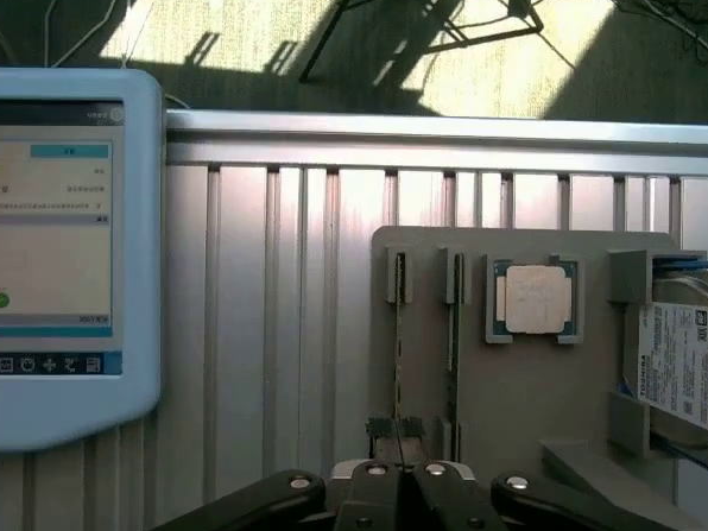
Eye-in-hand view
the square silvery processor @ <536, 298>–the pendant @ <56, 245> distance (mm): 296
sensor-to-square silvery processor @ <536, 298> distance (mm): 295
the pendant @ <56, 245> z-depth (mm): 280
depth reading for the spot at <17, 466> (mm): 305
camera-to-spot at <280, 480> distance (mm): 96
